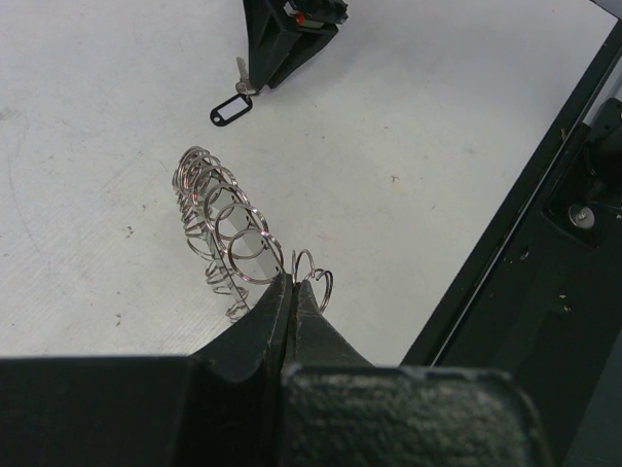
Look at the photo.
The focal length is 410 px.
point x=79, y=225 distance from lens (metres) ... 0.36
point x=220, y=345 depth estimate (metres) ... 0.08
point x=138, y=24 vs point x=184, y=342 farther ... point x=138, y=24
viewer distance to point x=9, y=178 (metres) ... 0.36
